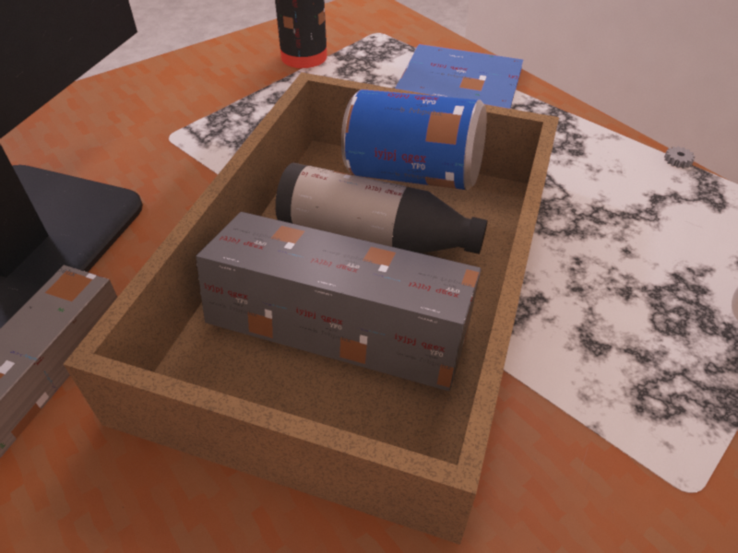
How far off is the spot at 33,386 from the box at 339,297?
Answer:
Around 22.5 centimeters
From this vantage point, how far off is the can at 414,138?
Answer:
Around 48.5 centimeters
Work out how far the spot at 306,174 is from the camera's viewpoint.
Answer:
Around 53.0 centimeters
